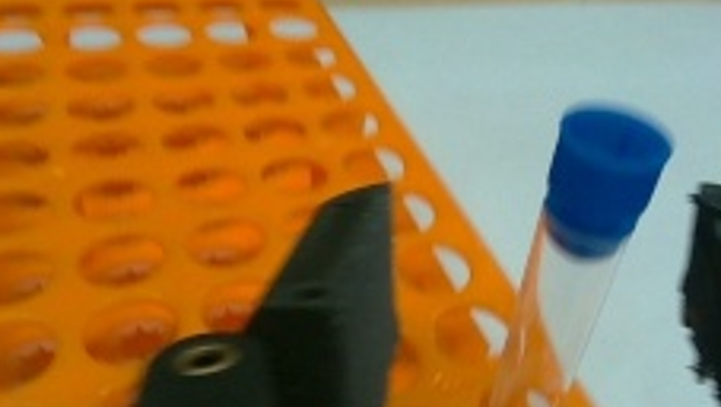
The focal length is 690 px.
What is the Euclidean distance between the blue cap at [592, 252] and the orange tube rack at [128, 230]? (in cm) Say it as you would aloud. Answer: Twelve centimetres
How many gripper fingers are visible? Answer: Two gripper fingers are visible.
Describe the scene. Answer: A clear tube with a blue cap stands at the edge of an orange rack full of round holes. Dark gripper fingers are on either side of the tube. The surface behind is pale and plain.
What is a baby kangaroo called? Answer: A joey
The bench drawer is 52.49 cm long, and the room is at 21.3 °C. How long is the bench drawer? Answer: 52.49 cm
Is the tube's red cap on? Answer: The cap is on, but it's blue.
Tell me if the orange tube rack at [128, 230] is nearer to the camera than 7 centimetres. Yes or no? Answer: No
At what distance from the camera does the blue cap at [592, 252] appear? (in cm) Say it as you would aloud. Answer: Ten centimetres
